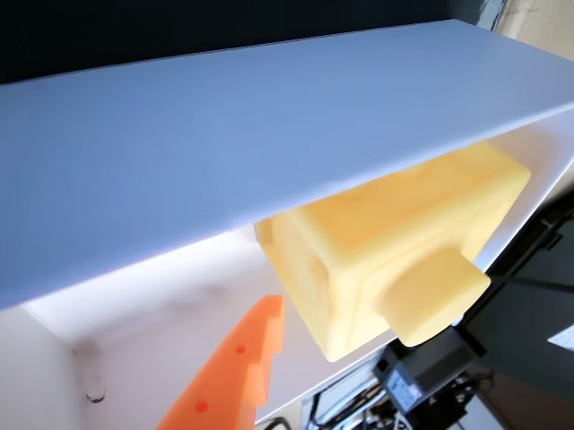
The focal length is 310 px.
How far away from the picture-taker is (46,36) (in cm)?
10.3

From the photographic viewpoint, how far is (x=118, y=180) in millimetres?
77

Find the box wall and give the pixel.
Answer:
(269, 134)

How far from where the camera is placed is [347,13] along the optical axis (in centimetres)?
14.9

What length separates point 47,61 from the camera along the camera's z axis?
4.26 inches

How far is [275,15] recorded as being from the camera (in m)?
0.134

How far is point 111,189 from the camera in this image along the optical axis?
0.075 meters

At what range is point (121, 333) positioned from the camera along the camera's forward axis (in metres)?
0.206

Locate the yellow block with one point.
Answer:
(395, 242)
